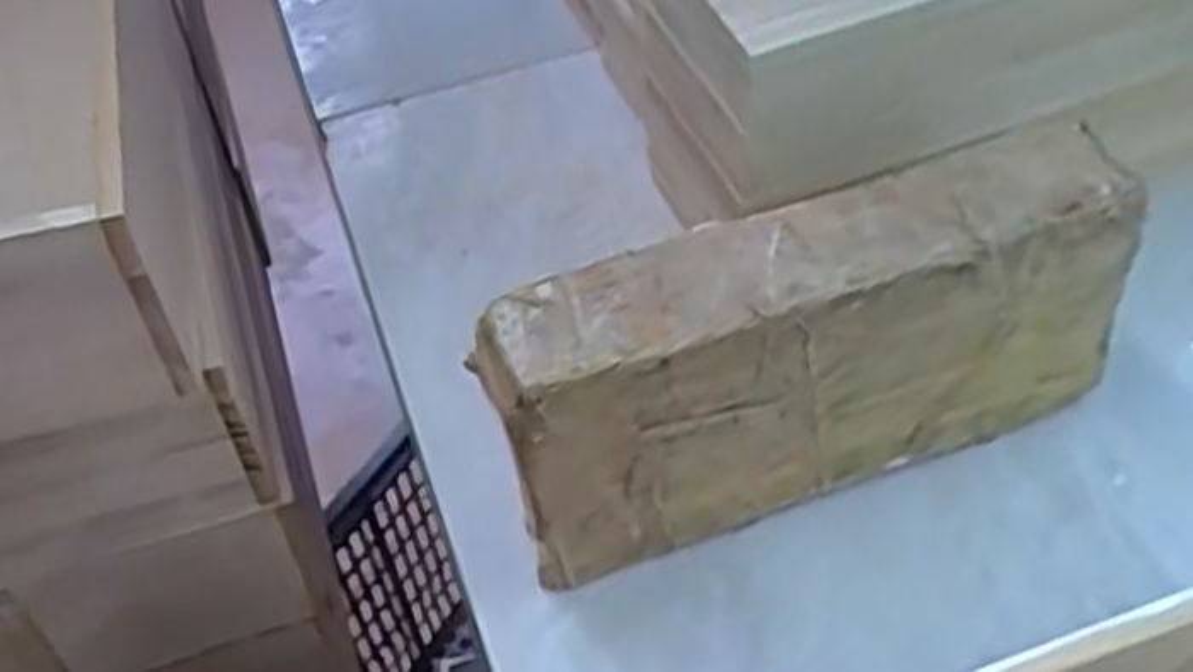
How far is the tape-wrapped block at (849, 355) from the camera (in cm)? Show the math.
Endpoints: (508, 441), (1144, 223)
Physical size ≈ 22.0 cm
Size in pixels = √((1144 − 508)² + (441 − 223)²) = 672 px
Focal length ≈ 1280 px
Distance from the camera = focal length × physical size / size in pixels = 1280 × 22.0 / 672 = 41.9 cm
